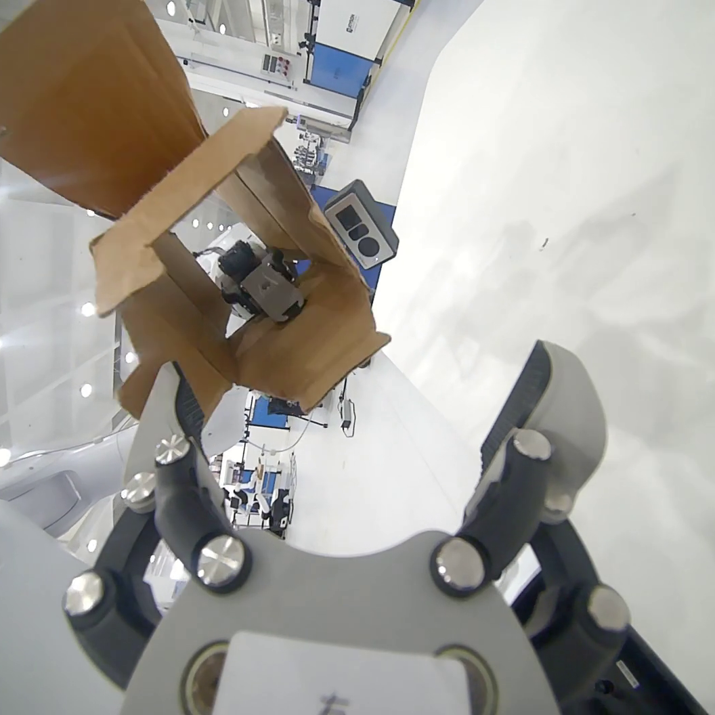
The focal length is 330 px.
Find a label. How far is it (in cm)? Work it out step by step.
Pixel: (271, 674)
Endpoints: (222, 673), (464, 673)
Span in pixels = 464 − 222 = 242 px
Physical span ≈ 3.4 cm
Distance from the camera = focal length × physical span ÷ span in pixels = 330 × 3.4 ÷ 242 = 4.6 cm
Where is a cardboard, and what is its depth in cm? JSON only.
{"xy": [81, 95], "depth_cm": 10.9}
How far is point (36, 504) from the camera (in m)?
0.412
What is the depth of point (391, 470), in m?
2.199
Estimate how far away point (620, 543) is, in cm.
18.8
